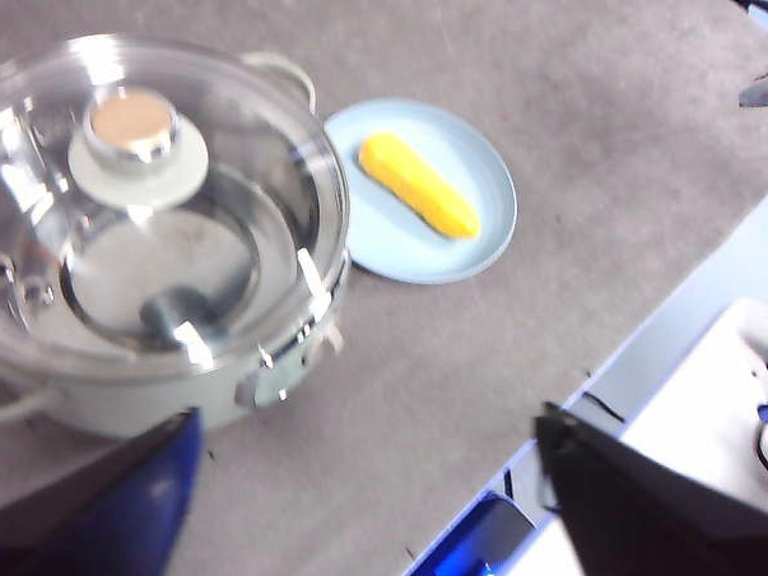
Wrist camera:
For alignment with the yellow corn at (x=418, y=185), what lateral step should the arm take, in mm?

right by 43 mm

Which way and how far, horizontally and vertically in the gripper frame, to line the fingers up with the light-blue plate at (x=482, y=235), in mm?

right by 104 mm, then down by 54 mm

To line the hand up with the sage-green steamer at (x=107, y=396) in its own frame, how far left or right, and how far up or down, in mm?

left by 139 mm, then down by 81 mm

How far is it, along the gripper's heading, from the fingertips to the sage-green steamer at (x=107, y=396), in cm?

around 15.8 cm

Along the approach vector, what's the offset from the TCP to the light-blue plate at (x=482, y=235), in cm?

around 41.0 cm

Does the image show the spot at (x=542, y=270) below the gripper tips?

no

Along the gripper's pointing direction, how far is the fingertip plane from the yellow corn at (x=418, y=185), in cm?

around 40.7 cm

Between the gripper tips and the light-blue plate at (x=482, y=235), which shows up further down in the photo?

the gripper tips

